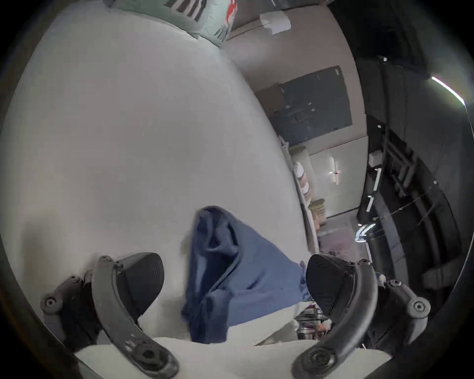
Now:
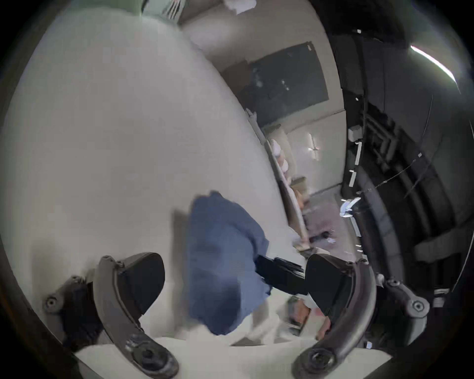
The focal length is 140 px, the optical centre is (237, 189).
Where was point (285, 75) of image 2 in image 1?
[313, 98]
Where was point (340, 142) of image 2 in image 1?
[360, 167]
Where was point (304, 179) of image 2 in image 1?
[322, 201]
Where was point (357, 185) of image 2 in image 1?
[374, 211]
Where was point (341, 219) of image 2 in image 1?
[355, 244]
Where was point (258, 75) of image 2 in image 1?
[287, 96]
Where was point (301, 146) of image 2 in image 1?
[322, 169]
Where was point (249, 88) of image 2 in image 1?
[279, 110]
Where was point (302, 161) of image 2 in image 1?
[322, 183]
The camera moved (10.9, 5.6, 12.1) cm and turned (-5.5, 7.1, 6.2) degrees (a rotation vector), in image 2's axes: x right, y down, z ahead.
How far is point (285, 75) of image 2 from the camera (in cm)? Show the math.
Same point in image 1: (313, 98)
Lens distortion: too large to triangulate
Depth by eye ≈ 205.9 cm
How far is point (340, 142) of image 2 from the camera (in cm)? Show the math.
Same point in image 1: (360, 167)
Lens distortion: too large to triangulate
Depth by eye ≈ 337.2 cm
